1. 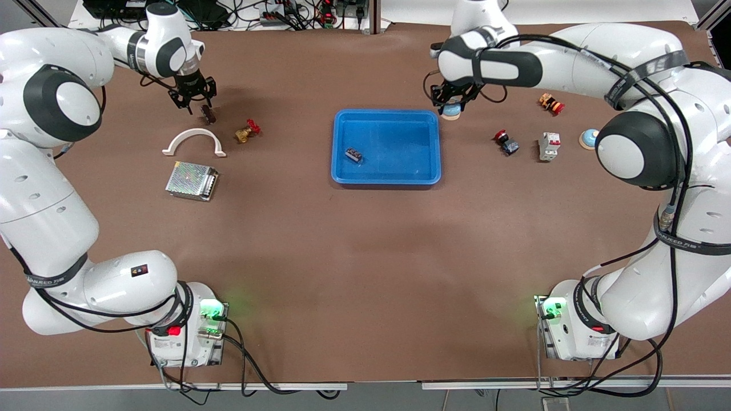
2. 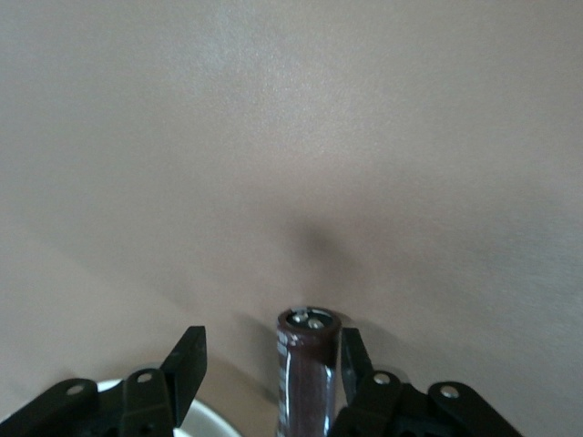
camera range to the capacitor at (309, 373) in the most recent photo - 14.8 cm
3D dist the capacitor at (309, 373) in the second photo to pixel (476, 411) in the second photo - 6.9 cm
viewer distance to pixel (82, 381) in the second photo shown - 10.8 cm
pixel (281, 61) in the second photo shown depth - 15.9 cm
